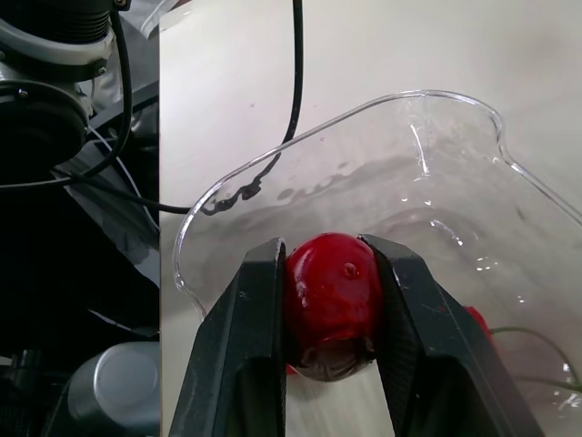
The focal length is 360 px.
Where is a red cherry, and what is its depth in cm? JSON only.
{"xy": [332, 299], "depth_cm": 6.9}
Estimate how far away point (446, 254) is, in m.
0.196
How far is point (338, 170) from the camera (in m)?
0.257
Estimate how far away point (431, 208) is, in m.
0.212
